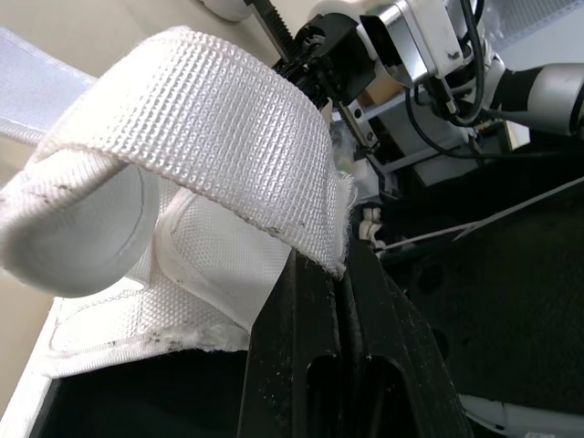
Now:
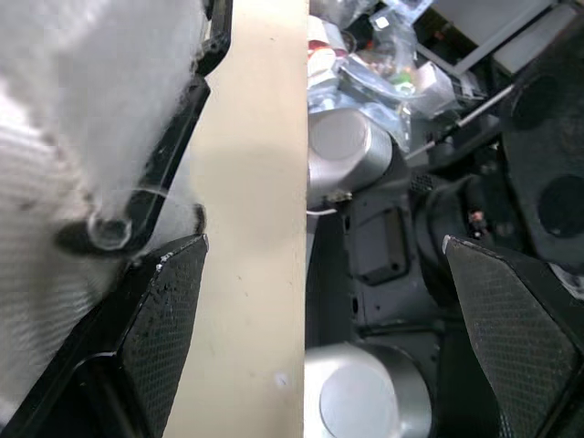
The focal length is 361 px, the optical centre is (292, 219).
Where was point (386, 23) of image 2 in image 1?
[339, 117]
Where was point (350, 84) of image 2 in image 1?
hidden
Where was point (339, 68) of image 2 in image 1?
hidden
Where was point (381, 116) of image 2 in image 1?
hidden
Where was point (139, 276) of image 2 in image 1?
on the gripper
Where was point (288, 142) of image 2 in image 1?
hidden
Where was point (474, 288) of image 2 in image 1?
on the gripper
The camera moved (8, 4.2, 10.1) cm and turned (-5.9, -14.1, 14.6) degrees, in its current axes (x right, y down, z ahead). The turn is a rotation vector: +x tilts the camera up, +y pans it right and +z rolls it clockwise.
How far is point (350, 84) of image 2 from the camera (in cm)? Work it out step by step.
In image 1: hidden, so can't triangulate
Depth by eye ≈ 107.9 cm
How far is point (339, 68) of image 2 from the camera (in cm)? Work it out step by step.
In image 1: hidden, so can't triangulate
Depth by eye ≈ 107.0 cm
